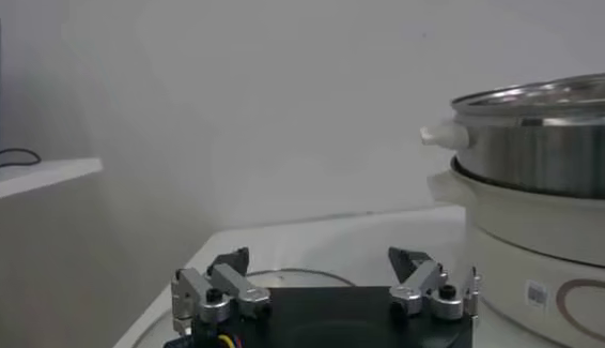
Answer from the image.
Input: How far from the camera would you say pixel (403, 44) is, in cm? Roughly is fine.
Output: 62
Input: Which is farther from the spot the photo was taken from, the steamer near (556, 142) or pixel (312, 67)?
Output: pixel (312, 67)
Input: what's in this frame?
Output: A black and silver gripper in front of a white surface, with a cream and metal steamer-like pot on the right and a plain pale wall behind.
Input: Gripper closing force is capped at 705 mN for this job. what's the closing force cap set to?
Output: The closing force cap is 705 mN.
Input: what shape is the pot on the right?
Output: Round, roughly cylindrical
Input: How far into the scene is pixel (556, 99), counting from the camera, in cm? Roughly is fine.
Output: 44
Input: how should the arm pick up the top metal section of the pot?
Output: By its side handles, kept level
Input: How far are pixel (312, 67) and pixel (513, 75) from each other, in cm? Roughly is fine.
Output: 36
